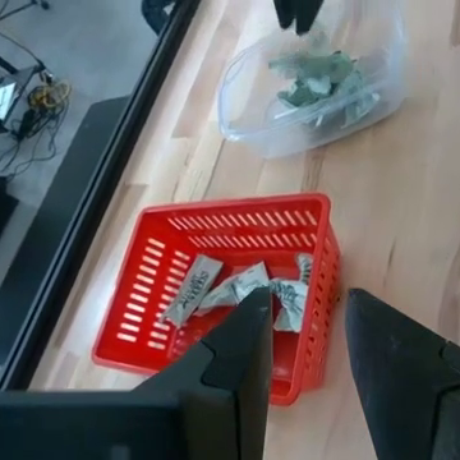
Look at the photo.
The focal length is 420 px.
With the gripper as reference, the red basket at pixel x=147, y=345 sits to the left.
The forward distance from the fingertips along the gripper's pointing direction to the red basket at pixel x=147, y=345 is fifteen centimetres.
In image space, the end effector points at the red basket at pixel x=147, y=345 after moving down.
